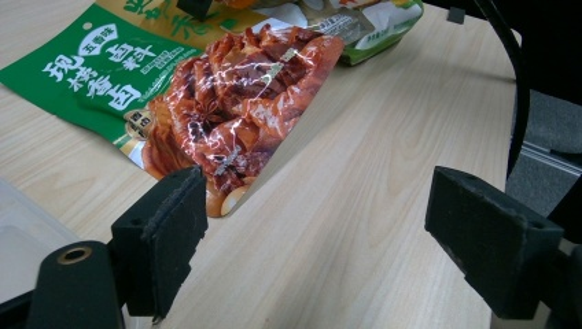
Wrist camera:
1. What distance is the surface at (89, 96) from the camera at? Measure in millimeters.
223
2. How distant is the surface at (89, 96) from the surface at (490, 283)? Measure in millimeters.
264
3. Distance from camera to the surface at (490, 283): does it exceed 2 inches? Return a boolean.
True
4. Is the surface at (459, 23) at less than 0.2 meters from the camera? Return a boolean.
False
